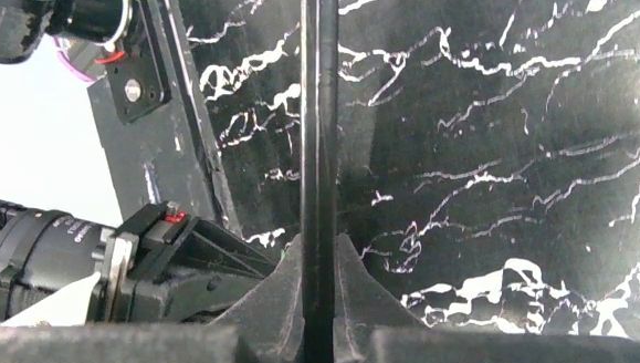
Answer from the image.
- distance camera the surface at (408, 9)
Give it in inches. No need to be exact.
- It's roughly 12 in from the lens.
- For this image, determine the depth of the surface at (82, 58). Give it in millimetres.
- Approximately 490 mm.
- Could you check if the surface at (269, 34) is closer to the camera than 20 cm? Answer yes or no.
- No
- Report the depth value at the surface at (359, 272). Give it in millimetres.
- Close to 108 mm.
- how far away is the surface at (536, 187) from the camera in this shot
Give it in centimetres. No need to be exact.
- About 27 cm from the camera.
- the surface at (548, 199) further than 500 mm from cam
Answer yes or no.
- No
